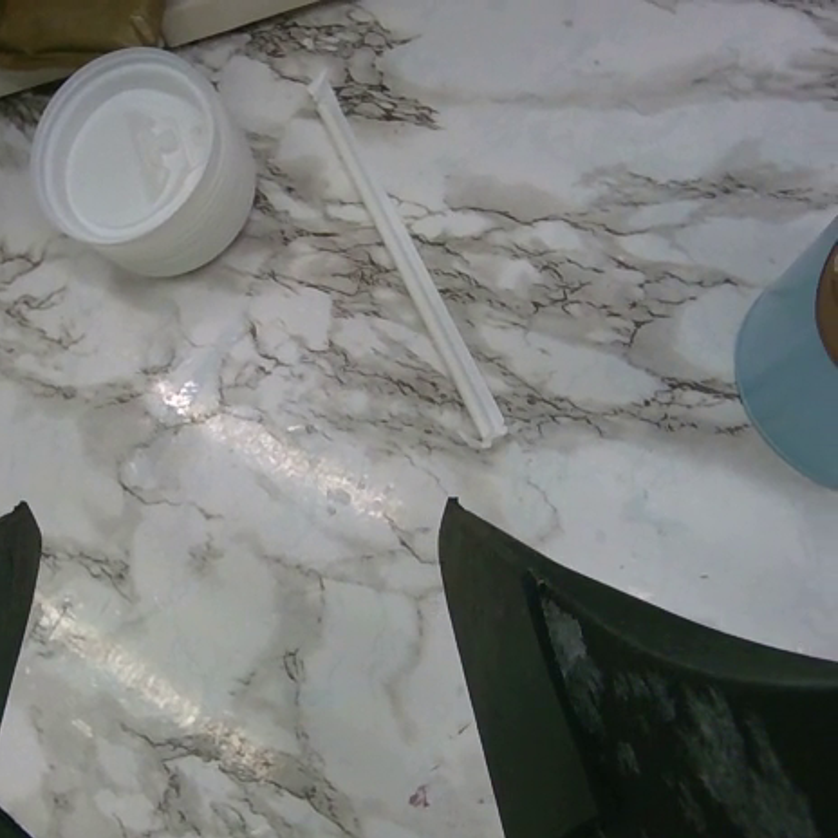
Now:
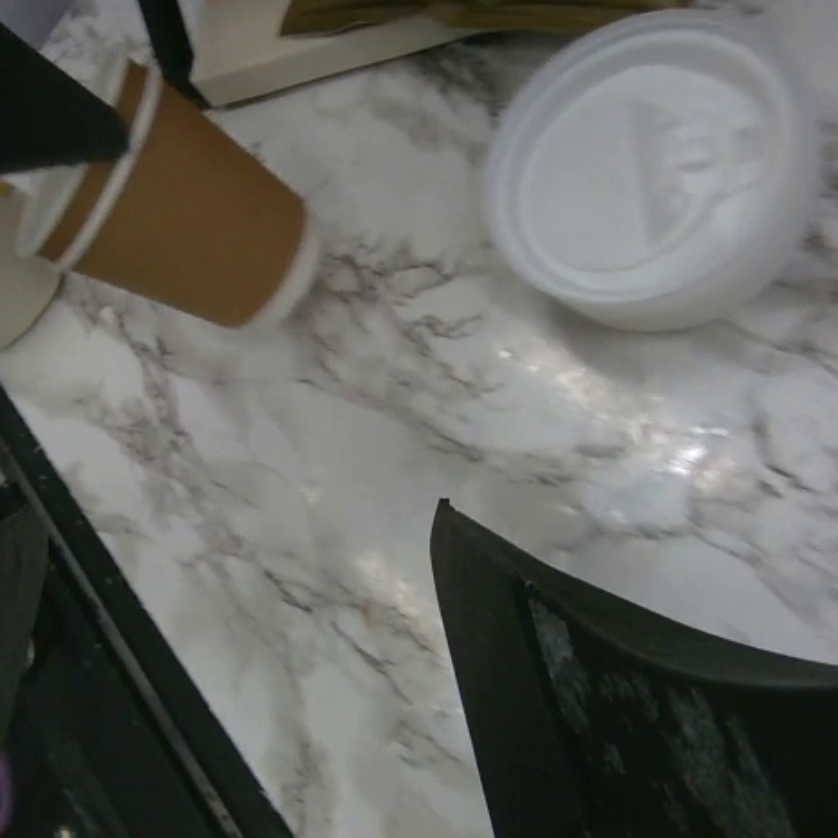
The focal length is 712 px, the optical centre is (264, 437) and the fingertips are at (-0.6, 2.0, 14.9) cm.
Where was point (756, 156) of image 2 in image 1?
[202, 142]
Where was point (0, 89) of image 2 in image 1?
out of view
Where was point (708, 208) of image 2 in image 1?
[181, 177]
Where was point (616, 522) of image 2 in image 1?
[174, 417]
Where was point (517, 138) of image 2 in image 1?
[53, 140]
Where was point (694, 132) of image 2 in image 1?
[163, 128]
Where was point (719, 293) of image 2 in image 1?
[201, 234]
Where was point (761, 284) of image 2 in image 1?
[234, 232]
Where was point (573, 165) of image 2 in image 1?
[96, 157]
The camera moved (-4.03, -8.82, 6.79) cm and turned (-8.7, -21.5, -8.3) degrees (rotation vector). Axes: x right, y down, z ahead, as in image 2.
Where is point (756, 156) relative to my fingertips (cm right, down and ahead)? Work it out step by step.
Match in image 1: (202, 142)
Lens distortion: small
Corrected for the turn = (202, 142) rotated by (8.7, 21.5, 8.3) degrees = (541, -1)
Shift in x = 541 - 756 = -215 px
Pixels from centre = 541 - 264 = 277 px
Depth = (focal length * move right - pixels from centre * move ahead) / shift = (712 * (-4.03) - 277 * 6.79) / (-215) = (-2869.36 - 1880.83) / (-215) = -4750.19 / (-215) = 22.1 cm
Right of the camera ≈ 15.5 cm
Down from the camera ≈ -8.8 cm
From the fingertips = (right, down, depth) - fingertips = (15.5, -8.8, 22.1) - (-0.6, 2.0, 14.9) = (16.1, -10.8, 7.2) cm
Would the fingertips close on that exact spot? no
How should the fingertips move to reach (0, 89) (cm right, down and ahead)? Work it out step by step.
Match in image 1: out of view, so can't triangulate
Depth ≈ 20.9 cm
Right of the camera ≈ -7.9 cm
Down from the camera ≈ -10.3 cm
From the fingertips = (right, down, depth) - fingertips = (-7.9, -10.3, 20.9) - (-0.6, 2.0, 14.9) = (-7.3, -12.3, 6.0) cm
Would the fingertips close on that exact spot? no
